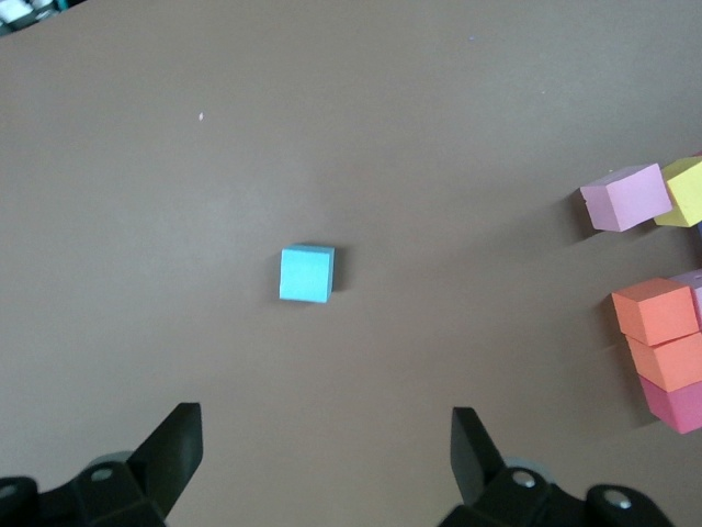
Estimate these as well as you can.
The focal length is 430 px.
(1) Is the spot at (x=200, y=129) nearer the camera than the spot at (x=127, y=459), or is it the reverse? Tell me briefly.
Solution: That would be the spot at (x=127, y=459).
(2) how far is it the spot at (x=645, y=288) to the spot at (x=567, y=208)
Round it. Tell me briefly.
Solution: Around 14 cm, point to point.
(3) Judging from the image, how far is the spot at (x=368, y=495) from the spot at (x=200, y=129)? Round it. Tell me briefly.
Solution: Just about 57 cm.
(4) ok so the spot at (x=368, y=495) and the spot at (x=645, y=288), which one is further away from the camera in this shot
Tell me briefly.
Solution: The more distant is the spot at (x=368, y=495).
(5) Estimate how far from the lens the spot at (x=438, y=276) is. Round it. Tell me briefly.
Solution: That's 57 cm.
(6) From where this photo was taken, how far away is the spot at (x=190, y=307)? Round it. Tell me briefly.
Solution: Its depth is about 59 cm.
